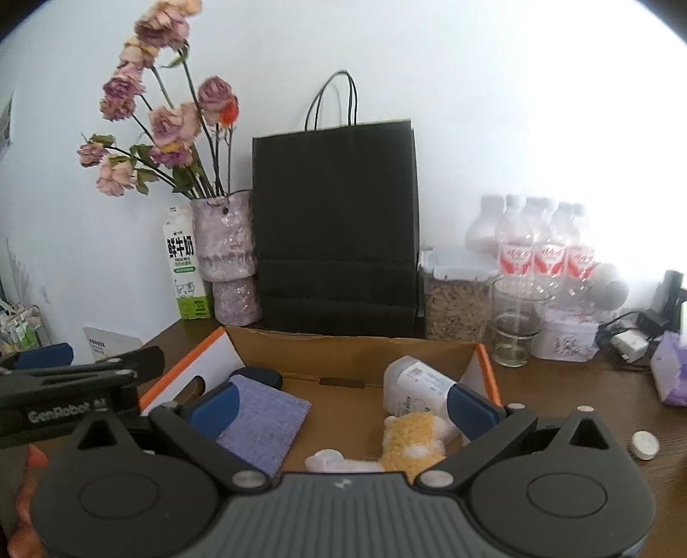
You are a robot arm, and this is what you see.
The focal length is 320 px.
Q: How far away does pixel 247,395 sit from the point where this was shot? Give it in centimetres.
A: about 33.0 cm
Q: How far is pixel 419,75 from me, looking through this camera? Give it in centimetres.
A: about 41.0 cm
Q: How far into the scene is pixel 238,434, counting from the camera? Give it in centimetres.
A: about 28.7 cm
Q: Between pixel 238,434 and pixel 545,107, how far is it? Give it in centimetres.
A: about 63.7 cm
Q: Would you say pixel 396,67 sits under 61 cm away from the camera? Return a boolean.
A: true
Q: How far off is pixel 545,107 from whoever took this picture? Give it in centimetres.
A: about 36.9 cm
